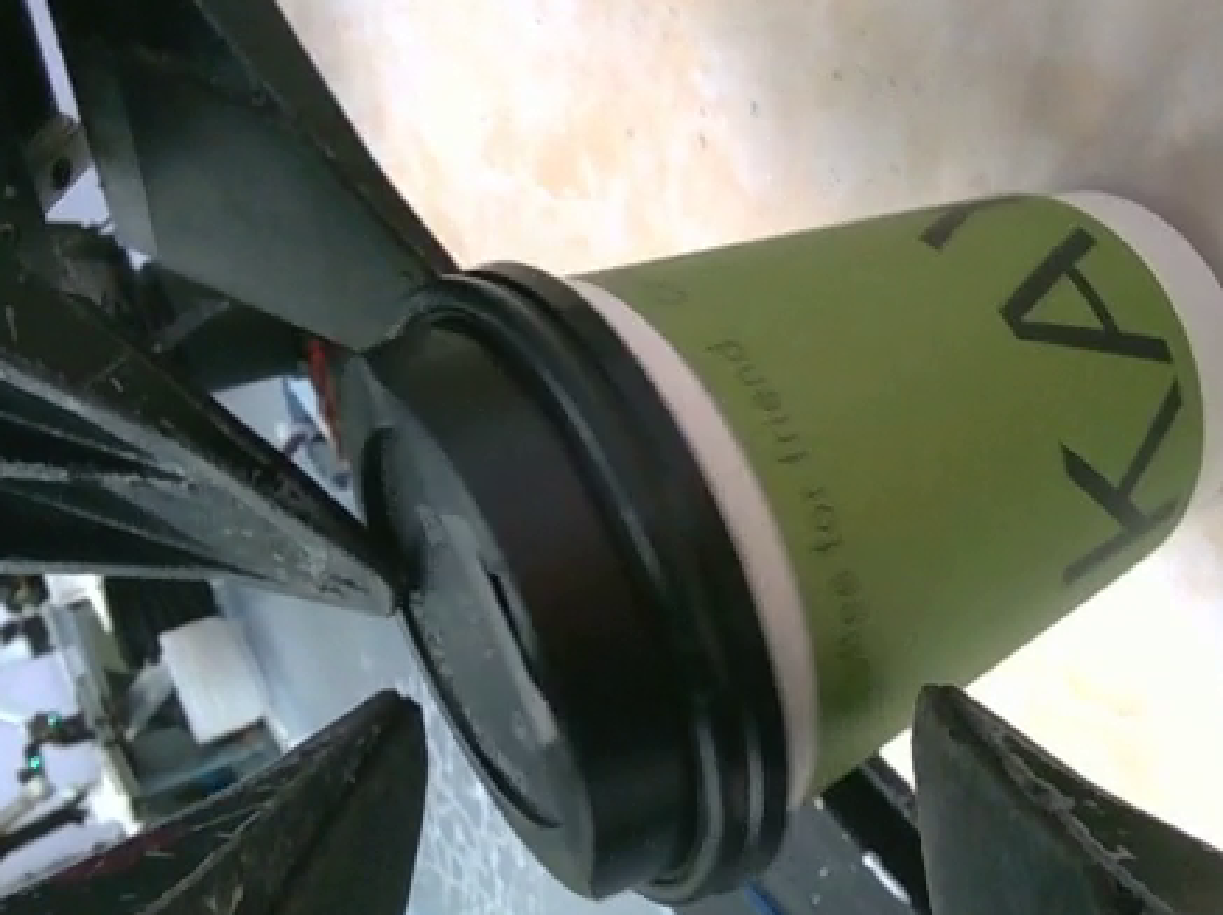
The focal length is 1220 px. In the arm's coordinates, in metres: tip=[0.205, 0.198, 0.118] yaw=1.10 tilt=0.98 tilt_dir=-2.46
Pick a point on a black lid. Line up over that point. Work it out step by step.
Black lid: at (580, 619)
Going straight down, the gripper lands at: (668, 712)
Error right in the image ~ 0.004 m
Error up in the image ~ 0.021 m
Image right, in the arm's axes = (cos(yaw), sin(yaw)) = (cos(1.10), sin(1.10)) = (0.454, 0.891)
Image up, in the arm's axes = (-sin(yaw), cos(yaw)) = (-0.891, 0.454)
Move = error right * image right + error up * image up = 0.004 * (0.454, 0.891) + 0.021 * (-0.891, 0.454) = (-0.017, 0.013) m
New position = tip + move = (0.205, 0.198) + (-0.017, 0.013) = (0.188, 0.211) m
Length of the move = sqrt((-0.017)**2 + 0.013**2) = 0.021 m
Lined up before moving (within 0.02 m)? 0.021 >= 0.02, so no
